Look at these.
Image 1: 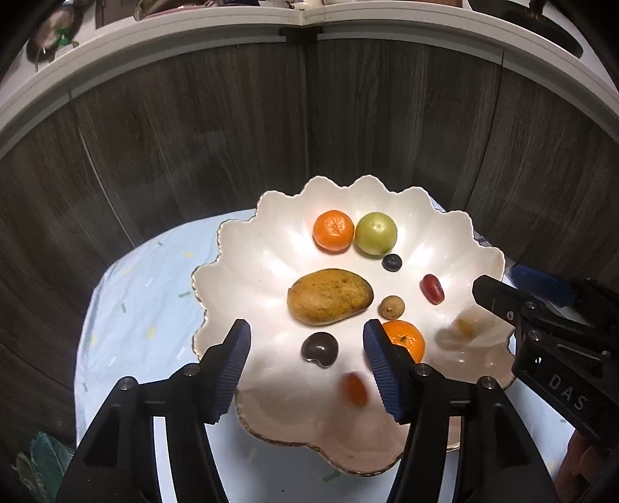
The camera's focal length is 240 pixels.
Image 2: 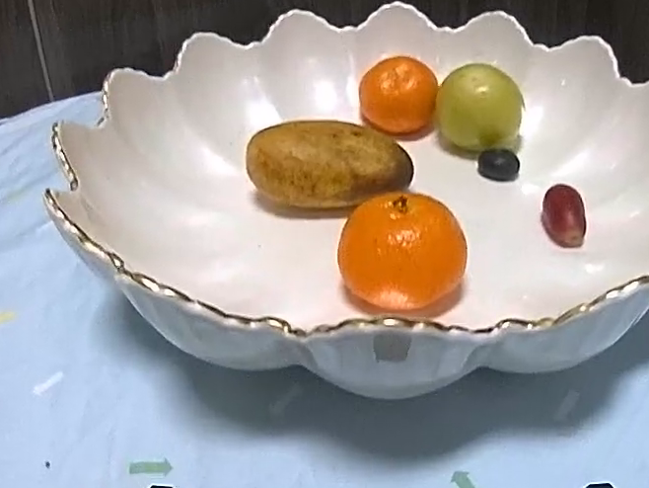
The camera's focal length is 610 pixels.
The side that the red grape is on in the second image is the right.
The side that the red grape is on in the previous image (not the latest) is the right.
